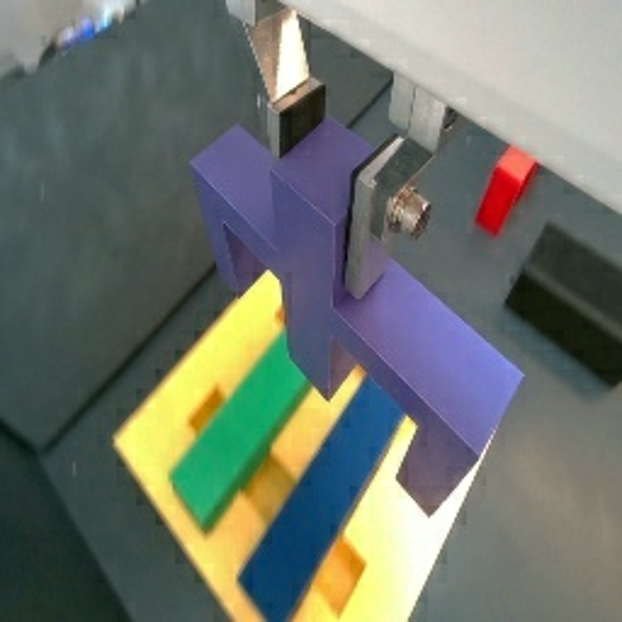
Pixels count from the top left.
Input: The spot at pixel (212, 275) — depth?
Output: 44.1 cm
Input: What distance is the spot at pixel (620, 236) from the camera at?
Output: 46.5 cm
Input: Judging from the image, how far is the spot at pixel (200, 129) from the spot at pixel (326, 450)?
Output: 30.0 cm
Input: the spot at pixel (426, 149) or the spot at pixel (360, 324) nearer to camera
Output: the spot at pixel (426, 149)
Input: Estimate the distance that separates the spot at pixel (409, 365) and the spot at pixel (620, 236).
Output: 48.9 cm
